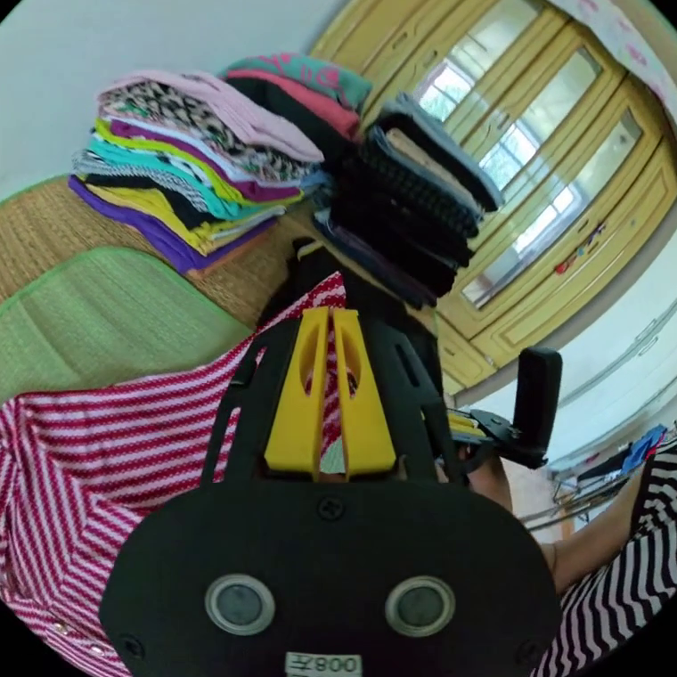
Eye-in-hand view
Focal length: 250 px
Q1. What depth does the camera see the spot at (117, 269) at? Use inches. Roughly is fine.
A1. Roughly 10 in from the viewpoint.

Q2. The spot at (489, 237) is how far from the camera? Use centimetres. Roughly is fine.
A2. It's 96 cm away.

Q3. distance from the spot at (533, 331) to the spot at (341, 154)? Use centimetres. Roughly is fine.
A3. That's roughly 140 cm.

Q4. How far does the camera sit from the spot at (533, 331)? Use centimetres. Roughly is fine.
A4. Roughly 121 cm from the viewpoint.

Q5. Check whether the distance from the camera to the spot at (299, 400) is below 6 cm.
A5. Nope

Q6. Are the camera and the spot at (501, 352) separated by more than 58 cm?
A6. Yep

